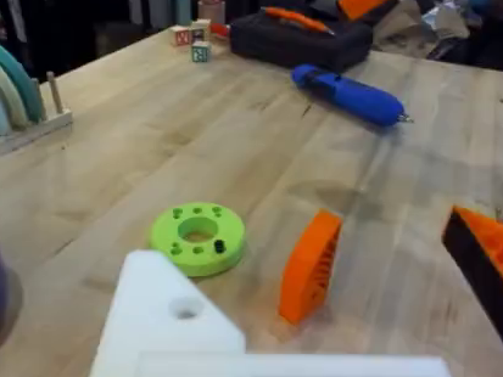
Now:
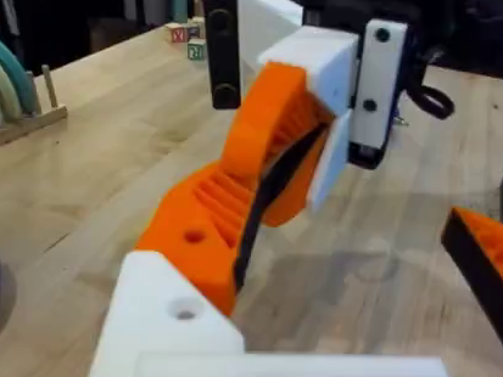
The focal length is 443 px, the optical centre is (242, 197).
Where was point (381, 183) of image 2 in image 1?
[387, 178]
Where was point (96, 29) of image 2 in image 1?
[103, 34]
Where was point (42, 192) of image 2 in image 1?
[47, 198]
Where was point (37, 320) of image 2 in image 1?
[43, 325]
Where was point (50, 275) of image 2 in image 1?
[56, 280]
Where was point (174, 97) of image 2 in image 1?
[178, 100]
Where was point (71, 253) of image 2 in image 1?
[76, 258]
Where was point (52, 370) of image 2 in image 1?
[59, 374]
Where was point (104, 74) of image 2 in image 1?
[108, 79]
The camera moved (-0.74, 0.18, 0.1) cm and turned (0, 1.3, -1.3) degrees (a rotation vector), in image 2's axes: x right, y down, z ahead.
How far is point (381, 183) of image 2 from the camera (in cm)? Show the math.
Same point in image 1: (387, 178)
Lens distortion: small
Corrected for the turn = (387, 178) rotated by (0, -1.3, 1.3) degrees = (376, 181)
Shift in x = 376 - 381 = -5 px, too small to triangulate
Estimated depth: about 52.9 cm
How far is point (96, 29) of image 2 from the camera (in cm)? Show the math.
Same point in image 1: (103, 34)
Lens distortion: small
Corrected for the turn = (103, 34) rotated by (0, -1.3, 1.3) degrees = (96, 30)
Shift in y = 30 - 29 = 1 px, too small to triangulate
Estimated depth: about 227.2 cm
